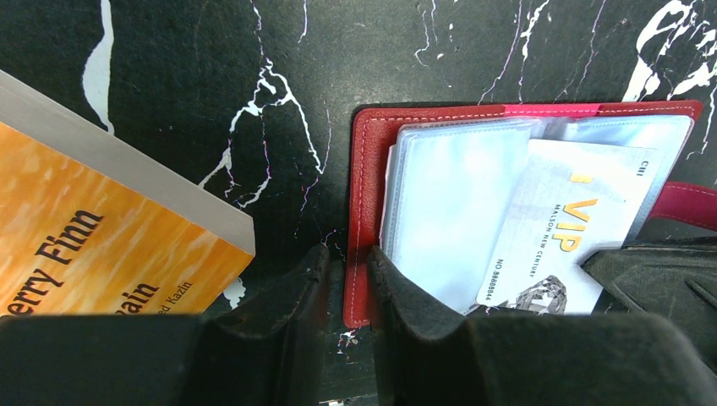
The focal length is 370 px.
Do I correct left or right to get aligned with the pale credit card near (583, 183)?
=> Right.
The red card holder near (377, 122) vs. the orange booklet — which is nearer the gripper?
=> The red card holder.
Does the TCP fall short of the pale credit card after 0.89 centimetres along its heading?
=> Yes.
